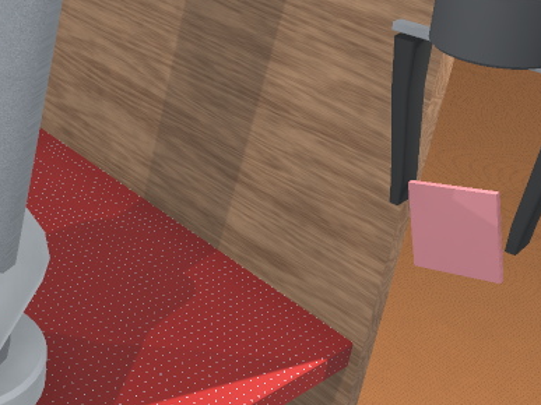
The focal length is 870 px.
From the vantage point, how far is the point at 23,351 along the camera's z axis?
681mm

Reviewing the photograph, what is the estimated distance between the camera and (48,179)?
99.1cm

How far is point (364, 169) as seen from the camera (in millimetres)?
762

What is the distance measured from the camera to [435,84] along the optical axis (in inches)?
27.30

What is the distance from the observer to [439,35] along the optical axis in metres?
0.49

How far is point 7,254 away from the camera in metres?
0.61
